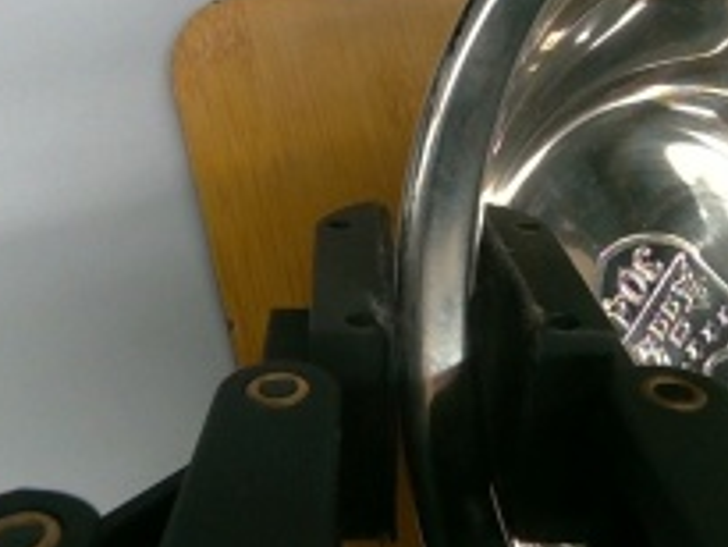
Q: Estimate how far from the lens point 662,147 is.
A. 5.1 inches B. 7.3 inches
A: A
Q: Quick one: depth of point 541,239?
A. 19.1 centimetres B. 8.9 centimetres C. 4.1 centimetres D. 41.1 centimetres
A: B
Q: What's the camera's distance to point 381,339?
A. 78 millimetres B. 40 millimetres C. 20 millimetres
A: A
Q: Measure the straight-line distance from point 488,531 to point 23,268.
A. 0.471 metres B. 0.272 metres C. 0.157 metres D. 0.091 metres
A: D
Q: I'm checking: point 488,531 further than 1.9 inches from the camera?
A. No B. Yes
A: B
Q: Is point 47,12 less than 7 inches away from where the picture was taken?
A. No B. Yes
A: B
